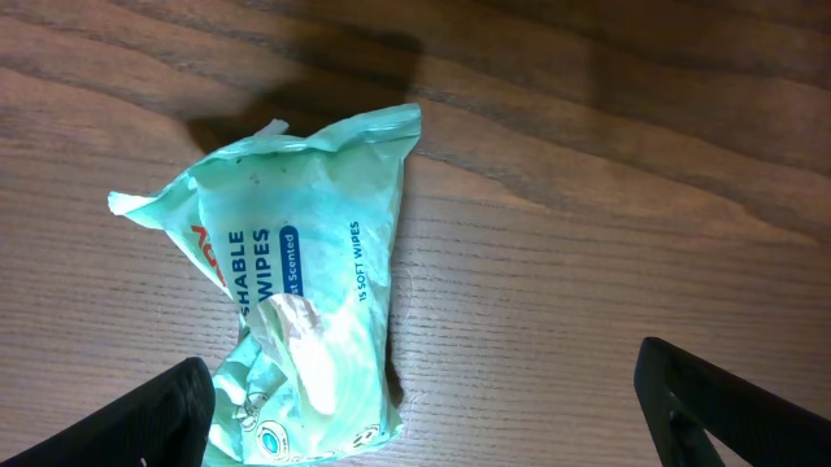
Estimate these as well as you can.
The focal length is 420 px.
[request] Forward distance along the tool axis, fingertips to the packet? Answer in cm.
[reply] 2.5 centimeters
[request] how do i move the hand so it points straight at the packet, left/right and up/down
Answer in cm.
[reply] 3.4 centimeters to the left, then 3.2 centimeters up
